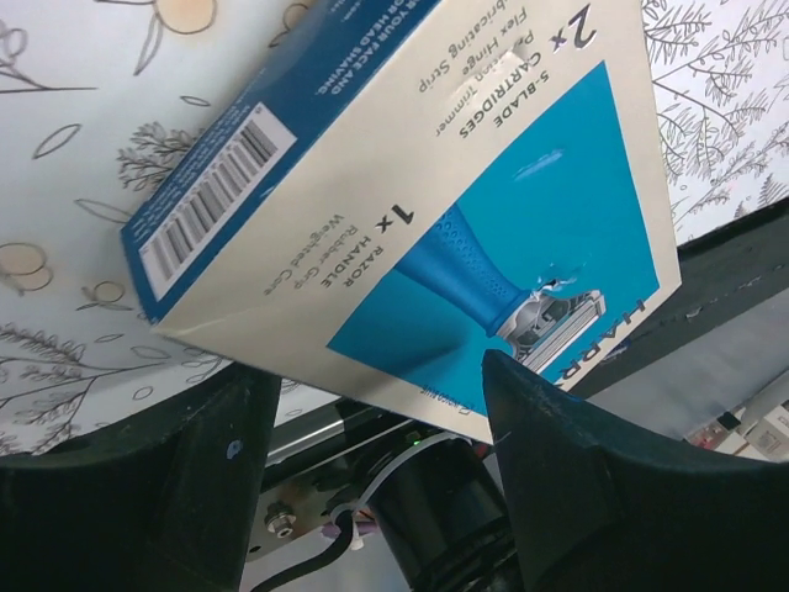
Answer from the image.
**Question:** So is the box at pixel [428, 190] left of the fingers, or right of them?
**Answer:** right

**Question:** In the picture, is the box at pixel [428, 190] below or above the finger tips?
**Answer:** above

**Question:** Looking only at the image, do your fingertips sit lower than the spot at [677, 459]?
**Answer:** no

